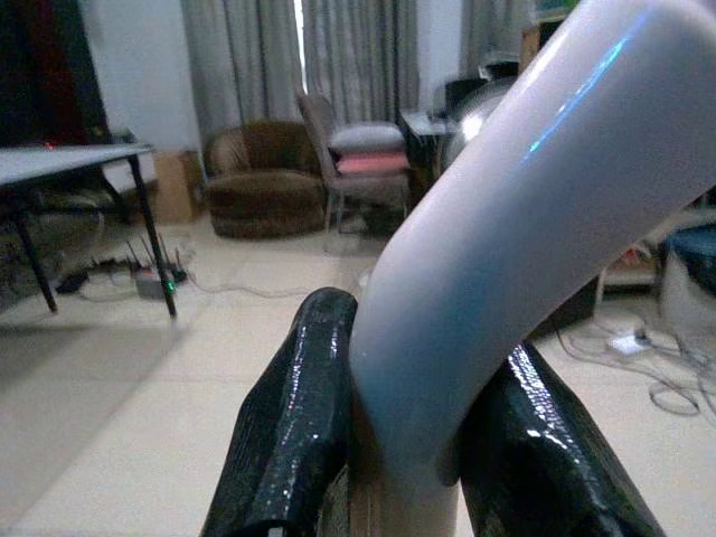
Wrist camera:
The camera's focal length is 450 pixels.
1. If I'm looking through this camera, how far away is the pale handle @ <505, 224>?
The camera is 0.058 meters from the pale handle @ <505, 224>.
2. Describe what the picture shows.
A black gripper holds a smooth, pale, curved object in a room with a tiled floor, a brown armchair, a chair with cushions, a table and grey curtains.
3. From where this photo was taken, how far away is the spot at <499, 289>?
I'd say 0.059 meters.
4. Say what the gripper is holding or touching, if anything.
A smooth, pale, curved cylindrical object
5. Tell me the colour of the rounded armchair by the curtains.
The rounded armchair is brown.
